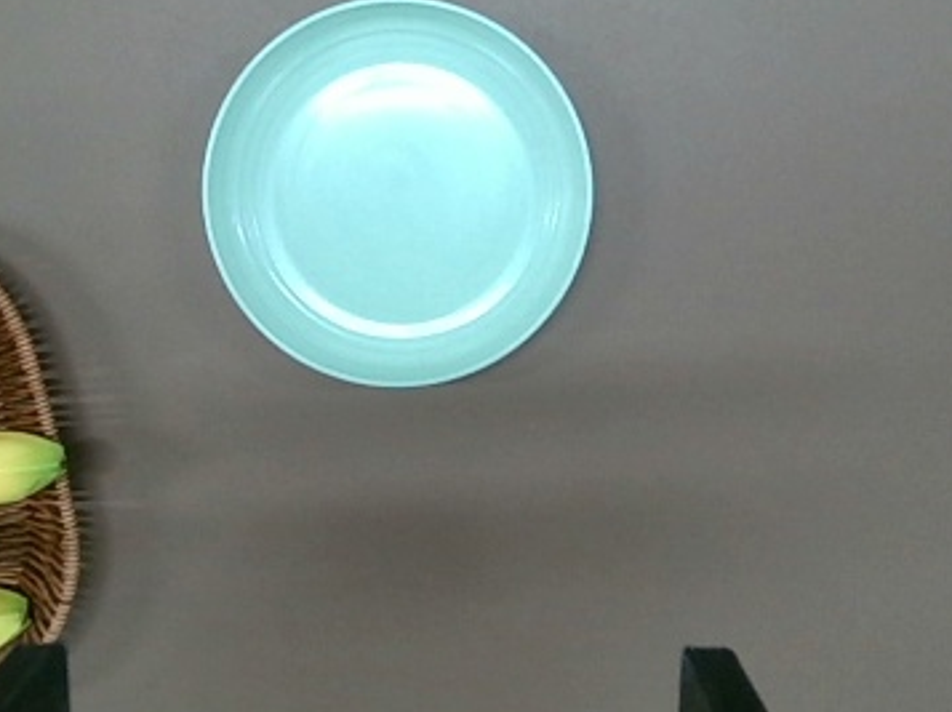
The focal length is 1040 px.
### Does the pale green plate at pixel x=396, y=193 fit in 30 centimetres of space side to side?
Yes

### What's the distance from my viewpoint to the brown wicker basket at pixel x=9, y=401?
About 55.0 centimetres

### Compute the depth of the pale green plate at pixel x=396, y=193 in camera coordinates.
About 54.3 centimetres

